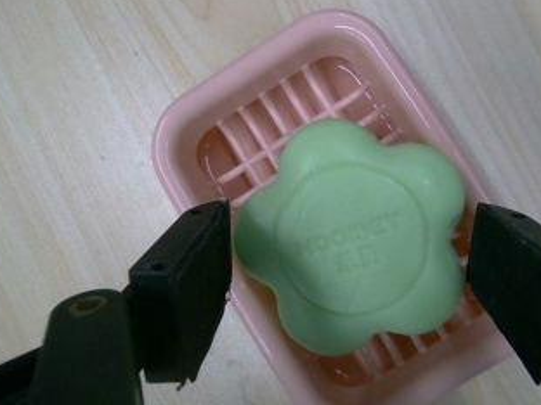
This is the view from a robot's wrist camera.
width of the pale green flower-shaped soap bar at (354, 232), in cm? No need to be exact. That'd be about 6 cm.
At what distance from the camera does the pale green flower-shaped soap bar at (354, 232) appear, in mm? The pale green flower-shaped soap bar at (354, 232) sits about 96 mm away.
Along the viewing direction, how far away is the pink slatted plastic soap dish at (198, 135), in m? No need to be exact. Roughly 0.13 m.
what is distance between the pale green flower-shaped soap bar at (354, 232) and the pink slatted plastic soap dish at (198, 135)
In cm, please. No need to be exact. roughly 6 cm
